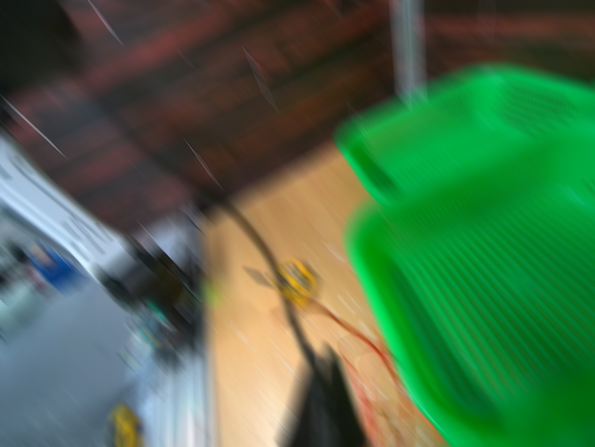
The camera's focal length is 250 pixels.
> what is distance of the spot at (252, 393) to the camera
Roughly 35.1cm.
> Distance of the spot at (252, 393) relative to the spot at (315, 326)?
Roughly 11.8cm.
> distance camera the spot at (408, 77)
Roughly 72.5cm.
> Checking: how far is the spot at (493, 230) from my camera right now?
Roughly 35.2cm.
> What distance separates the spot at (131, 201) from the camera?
Roughly 69.6cm.
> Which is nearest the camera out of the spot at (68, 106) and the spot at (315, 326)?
The spot at (315, 326).
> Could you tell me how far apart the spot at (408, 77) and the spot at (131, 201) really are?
Roughly 85.0cm.
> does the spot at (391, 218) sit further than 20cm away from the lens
Yep.
